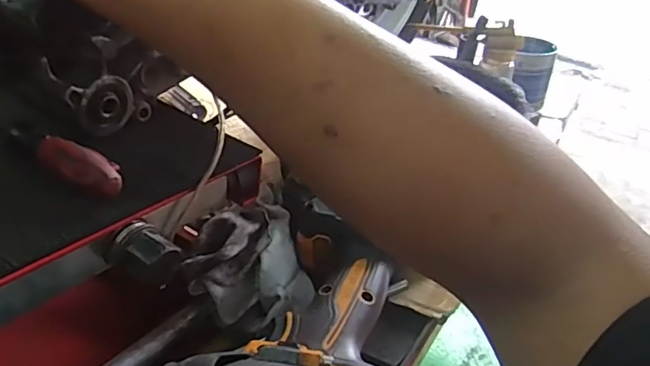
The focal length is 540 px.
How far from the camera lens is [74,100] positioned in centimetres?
34.0

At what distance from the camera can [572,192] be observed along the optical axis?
234mm

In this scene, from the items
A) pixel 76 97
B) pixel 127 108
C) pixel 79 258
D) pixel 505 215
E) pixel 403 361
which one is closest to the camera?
pixel 505 215

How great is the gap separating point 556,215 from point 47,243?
245mm

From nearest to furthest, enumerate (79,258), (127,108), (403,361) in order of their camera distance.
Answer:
1. (79,258)
2. (127,108)
3. (403,361)

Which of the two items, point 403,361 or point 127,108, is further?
point 403,361

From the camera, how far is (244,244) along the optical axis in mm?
417

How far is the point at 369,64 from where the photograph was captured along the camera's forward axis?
0.231 metres

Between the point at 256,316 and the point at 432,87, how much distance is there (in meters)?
0.258

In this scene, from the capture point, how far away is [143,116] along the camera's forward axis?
39.1cm

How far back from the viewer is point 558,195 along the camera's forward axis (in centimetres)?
23.2

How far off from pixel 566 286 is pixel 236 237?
0.253 m

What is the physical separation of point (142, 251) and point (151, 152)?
0.285 feet

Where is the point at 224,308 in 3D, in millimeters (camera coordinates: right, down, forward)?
(-76, 95, 408)

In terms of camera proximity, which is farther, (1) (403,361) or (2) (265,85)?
(1) (403,361)

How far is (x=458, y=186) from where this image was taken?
225 millimetres

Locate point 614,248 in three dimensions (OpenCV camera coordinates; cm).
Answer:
(12.3, 2.8, 22.9)

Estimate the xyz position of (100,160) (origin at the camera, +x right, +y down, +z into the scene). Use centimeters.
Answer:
(-12.7, -1.3, 30.5)

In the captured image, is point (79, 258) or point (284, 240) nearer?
point (79, 258)

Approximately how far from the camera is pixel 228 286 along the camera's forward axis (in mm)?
411

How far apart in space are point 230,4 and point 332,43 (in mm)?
45

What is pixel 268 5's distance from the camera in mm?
225

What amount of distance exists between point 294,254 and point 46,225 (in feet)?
0.641
